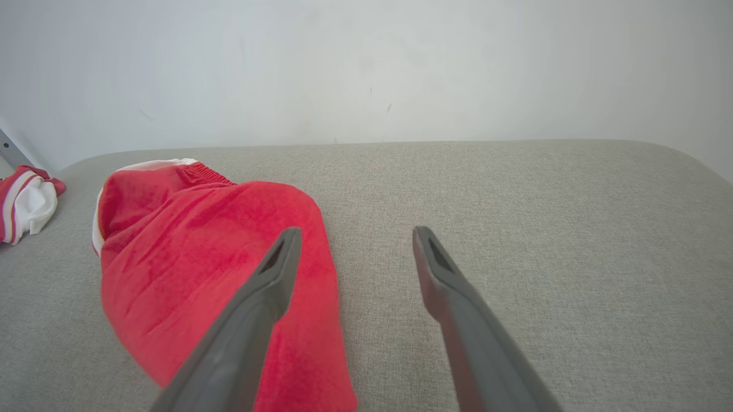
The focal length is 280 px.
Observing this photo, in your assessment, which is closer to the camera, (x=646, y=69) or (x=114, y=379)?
(x=114, y=379)

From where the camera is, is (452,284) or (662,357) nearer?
(452,284)

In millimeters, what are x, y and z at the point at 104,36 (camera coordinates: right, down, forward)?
(-513, -332, 527)

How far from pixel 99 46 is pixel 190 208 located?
633mm

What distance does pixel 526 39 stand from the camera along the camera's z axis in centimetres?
42.8

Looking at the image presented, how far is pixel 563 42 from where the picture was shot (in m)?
0.420

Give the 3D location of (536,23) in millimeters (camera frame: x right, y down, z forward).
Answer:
(260, -273, 412)

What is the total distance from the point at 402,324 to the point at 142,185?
0.738ft

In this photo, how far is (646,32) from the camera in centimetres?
39.1

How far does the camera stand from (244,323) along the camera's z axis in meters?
0.068

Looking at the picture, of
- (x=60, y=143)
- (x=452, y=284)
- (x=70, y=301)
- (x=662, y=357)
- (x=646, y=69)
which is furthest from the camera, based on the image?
(x=60, y=143)

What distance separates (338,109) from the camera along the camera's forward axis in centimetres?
54.7

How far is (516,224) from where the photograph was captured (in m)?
0.250

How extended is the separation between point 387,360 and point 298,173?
0.240 meters

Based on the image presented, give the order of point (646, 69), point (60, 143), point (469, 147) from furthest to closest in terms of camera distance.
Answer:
1. point (60, 143)
2. point (646, 69)
3. point (469, 147)

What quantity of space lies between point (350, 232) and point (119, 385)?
197 mm

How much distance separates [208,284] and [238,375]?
119mm

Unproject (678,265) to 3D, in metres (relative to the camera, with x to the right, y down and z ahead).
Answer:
(0.245, 0.048, 0.206)

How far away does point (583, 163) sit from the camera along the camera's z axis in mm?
324

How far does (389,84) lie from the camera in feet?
1.652

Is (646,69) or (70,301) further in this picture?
(646,69)

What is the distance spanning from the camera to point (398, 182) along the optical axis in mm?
315

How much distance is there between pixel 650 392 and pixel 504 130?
1.503 feet
